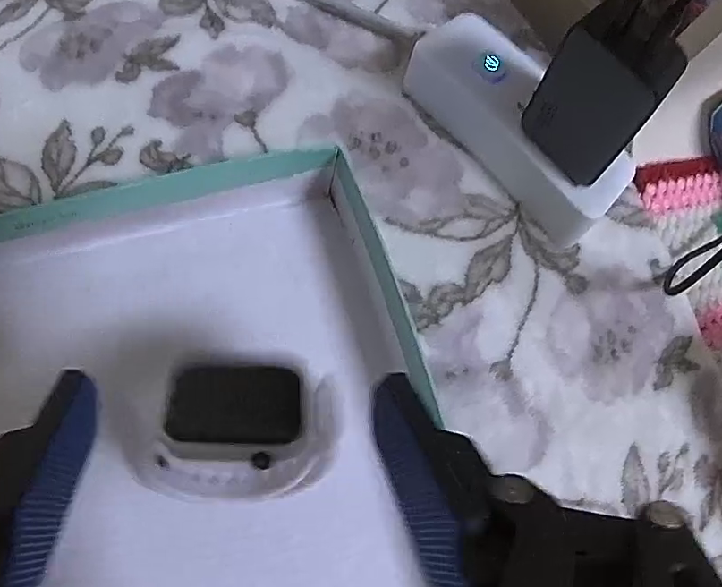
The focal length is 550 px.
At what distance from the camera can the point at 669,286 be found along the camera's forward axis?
247mm

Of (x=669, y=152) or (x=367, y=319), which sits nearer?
(x=367, y=319)

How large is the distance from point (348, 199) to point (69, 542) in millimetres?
163

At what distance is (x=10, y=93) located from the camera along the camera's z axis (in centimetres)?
21.8

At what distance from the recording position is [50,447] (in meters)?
0.080

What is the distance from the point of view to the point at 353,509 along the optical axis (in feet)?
0.607

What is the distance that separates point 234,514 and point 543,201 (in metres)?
0.177

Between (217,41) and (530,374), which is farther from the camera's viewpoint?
(217,41)

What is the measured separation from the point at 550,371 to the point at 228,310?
13.3 centimetres

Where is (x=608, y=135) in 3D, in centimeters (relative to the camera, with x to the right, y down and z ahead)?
(9.6, -5.5, 18.8)

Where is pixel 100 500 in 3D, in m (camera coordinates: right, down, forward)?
(-0.086, 0.075, 0.168)

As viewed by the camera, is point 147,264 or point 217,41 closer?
point 147,264

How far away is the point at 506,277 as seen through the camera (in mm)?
231

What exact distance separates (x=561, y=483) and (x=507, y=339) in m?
0.064

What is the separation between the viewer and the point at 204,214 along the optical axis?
0.210 meters

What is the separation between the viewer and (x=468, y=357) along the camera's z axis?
0.216 metres

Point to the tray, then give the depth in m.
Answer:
[76, 213], 0.182 m

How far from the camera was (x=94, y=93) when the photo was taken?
8.94 inches

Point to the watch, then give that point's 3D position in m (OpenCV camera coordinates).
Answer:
[232, 433], at (-0.030, 0.034, 0.128)
